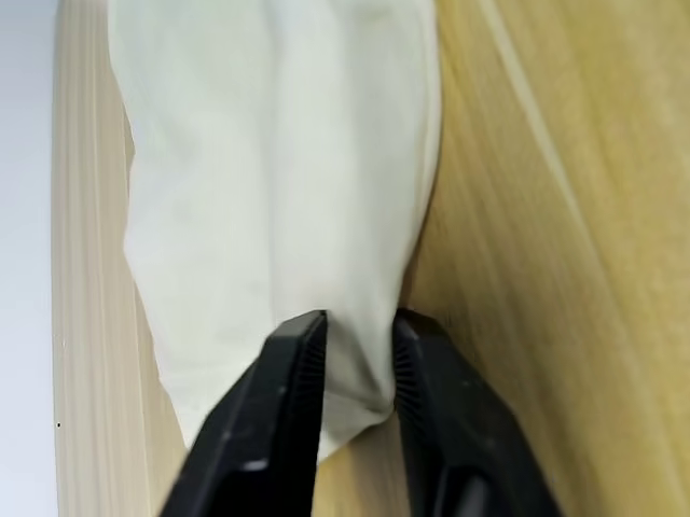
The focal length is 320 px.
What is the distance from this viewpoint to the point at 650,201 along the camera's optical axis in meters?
0.064

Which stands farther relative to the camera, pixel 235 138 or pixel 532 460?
pixel 235 138

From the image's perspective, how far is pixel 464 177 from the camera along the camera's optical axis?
0.087 m

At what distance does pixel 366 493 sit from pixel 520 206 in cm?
9.9

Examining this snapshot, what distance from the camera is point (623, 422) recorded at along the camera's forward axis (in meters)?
0.066

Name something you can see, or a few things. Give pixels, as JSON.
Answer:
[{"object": "cloth", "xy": [271, 162]}]

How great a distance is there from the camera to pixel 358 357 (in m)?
0.092

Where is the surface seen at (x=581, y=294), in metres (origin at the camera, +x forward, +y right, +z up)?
(0.070, 0.050, -0.003)

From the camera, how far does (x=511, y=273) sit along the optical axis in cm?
7.9

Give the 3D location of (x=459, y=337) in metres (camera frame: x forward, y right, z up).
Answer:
(0.088, 0.029, -0.015)

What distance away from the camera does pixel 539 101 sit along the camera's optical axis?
7.6 centimetres

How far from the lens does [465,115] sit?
0.285ft

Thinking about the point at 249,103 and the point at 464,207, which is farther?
the point at 249,103

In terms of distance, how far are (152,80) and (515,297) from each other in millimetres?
223

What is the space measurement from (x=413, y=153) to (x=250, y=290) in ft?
0.295

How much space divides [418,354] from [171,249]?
16.2 centimetres

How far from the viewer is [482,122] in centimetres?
8.4

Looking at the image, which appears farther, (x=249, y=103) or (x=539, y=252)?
(x=249, y=103)
